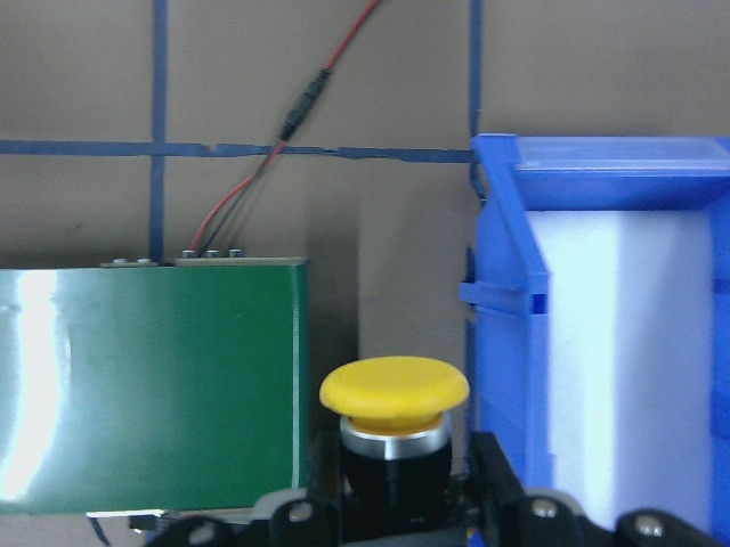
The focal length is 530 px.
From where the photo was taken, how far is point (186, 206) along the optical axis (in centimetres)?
39.3

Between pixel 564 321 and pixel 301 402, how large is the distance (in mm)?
200

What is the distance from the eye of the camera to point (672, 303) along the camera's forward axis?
397mm

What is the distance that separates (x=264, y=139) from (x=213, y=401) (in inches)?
7.61

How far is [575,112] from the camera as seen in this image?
0.419 meters

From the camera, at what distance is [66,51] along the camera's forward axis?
0.384 m

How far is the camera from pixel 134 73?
0.388m

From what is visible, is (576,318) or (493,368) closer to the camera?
(493,368)

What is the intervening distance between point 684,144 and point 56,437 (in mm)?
458

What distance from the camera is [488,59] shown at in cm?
41.2

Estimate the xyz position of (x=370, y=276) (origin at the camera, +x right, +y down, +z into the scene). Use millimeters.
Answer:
(2, 2, 407)

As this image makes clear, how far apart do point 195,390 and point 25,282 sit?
120 millimetres

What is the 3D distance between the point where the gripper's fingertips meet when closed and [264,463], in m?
0.198

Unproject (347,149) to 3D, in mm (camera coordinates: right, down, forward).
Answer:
(-15, -94, 403)

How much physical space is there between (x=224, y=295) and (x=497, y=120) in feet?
0.811

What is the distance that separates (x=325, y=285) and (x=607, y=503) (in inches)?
10.46

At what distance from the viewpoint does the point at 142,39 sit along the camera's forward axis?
38.8cm

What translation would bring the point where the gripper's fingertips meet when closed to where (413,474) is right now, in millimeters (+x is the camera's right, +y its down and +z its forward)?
(1, -4, -19)

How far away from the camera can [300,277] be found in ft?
1.099

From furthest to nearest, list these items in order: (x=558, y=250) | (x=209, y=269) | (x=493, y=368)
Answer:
(x=558, y=250)
(x=493, y=368)
(x=209, y=269)

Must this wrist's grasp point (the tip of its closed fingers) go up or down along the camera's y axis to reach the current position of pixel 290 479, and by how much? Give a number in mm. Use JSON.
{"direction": "down", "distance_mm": 72}

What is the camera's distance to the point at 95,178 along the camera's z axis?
38.7 cm

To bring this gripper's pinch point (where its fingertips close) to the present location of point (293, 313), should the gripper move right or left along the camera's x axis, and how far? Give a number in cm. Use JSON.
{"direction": "left", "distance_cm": 5.8}

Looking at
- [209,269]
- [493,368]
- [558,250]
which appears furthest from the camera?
[558,250]

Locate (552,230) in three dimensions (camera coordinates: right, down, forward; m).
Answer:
(0.136, -0.031, 0.389)

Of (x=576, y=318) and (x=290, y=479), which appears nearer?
(x=290, y=479)

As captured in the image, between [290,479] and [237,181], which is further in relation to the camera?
[237,181]
